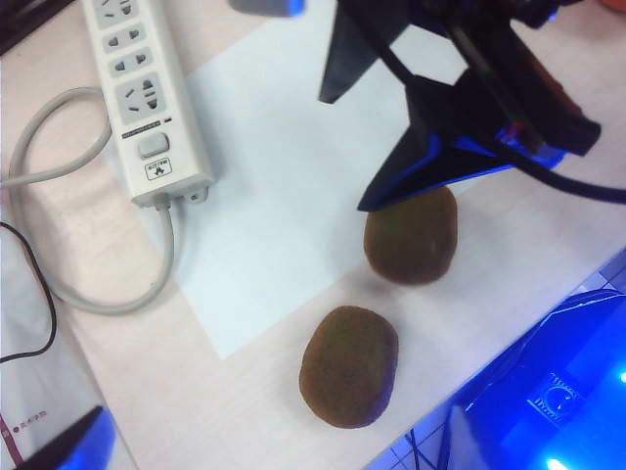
**If this image were projected onto a thin translucent screen, which side of the kiwi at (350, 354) would the white power strip seem to be on, right or left, to someone standing beside the projector?**
left

**After img = np.fliplr(img), which side of the white power strip is the kiwi on, left or right?**
left

**Rotating the picture 90 degrees counterclockwise, which would sit farther left, the kiwi or the white power strip?**
the white power strip

**Which of the white power strip or the kiwi would a wiper moving upward from the image's bottom border reach sooner?**
the kiwi

